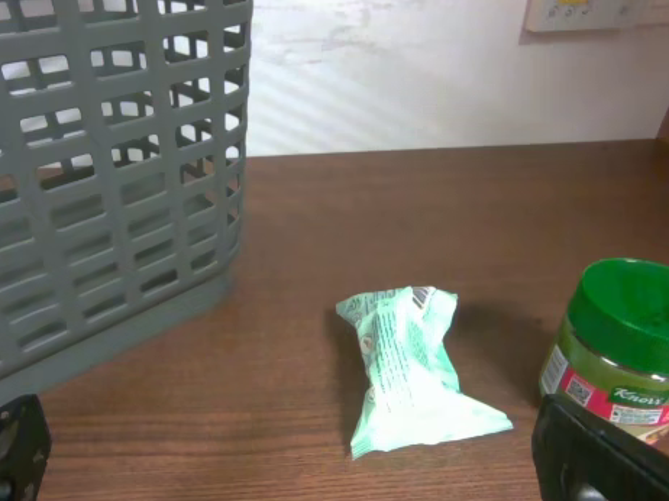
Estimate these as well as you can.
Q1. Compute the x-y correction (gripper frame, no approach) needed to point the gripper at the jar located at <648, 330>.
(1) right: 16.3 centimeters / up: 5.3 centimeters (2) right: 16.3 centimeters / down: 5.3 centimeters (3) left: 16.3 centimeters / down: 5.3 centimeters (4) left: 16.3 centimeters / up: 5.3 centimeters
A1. 2

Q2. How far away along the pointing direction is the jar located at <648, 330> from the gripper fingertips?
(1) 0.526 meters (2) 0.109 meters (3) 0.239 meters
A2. 2

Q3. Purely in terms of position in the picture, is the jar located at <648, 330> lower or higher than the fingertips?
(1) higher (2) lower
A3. 1

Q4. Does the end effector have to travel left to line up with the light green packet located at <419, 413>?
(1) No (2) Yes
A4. 1

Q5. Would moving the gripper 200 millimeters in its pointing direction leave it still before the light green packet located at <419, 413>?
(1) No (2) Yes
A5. 1

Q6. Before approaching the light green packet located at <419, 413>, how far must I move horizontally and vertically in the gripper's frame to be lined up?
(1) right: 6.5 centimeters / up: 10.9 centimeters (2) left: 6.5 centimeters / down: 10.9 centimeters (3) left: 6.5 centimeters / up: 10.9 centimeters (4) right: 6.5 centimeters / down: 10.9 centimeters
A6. 4

